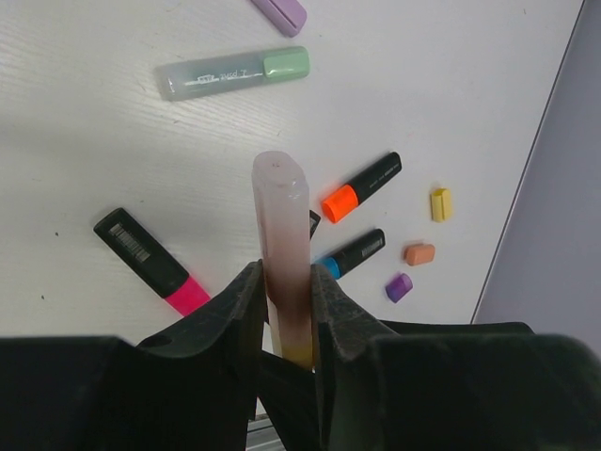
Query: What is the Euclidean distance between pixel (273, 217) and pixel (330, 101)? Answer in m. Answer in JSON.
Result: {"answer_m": 0.250}
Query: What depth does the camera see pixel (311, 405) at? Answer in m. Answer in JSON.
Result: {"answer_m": 0.147}
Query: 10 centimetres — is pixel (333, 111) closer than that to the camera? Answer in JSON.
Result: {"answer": false}
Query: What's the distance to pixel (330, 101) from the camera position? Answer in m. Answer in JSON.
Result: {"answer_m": 0.334}
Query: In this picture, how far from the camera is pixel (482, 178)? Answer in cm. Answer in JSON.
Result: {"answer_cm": 50.9}
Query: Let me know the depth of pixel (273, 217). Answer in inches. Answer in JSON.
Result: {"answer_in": 4.4}
